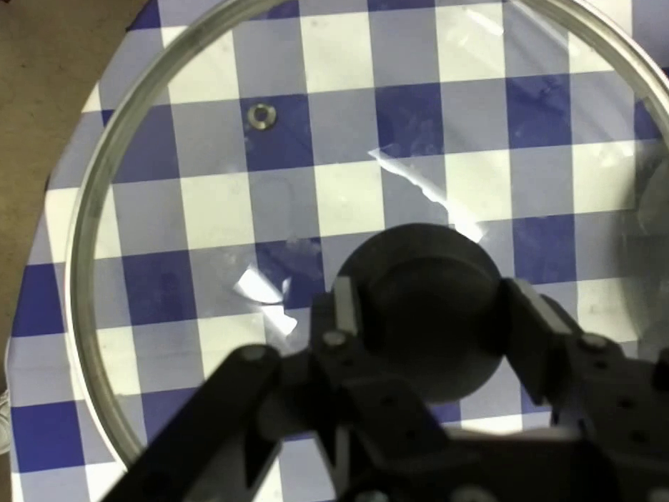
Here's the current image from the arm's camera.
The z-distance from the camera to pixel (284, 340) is 33 centimeters.
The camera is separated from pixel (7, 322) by 103 centimeters.
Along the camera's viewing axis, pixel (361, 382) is 10 centimeters out.
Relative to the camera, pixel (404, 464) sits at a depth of 8 centimeters.
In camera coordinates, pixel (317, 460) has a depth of 34 centimeters.
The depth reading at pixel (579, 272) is 34 centimeters.
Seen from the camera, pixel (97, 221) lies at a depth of 19 centimeters.
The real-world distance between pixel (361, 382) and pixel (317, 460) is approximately 27 centimeters.
